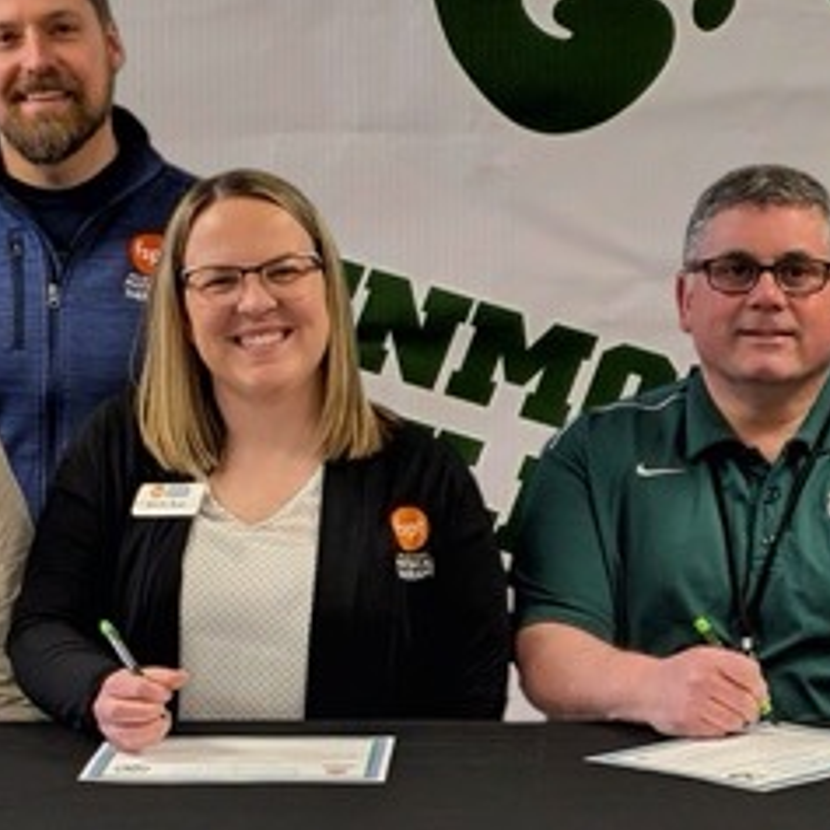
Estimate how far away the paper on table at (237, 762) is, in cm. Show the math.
Opposite edges: (88, 759), (391, 759)
Physical size ≈ 26.1 cm
Apparent size = 391 - 88 = 303 px
Focal length ≈ 2260 px
Distance = focal length * physical size / apparent size = 2260 * 26.1 / 303 = 194.7 cm
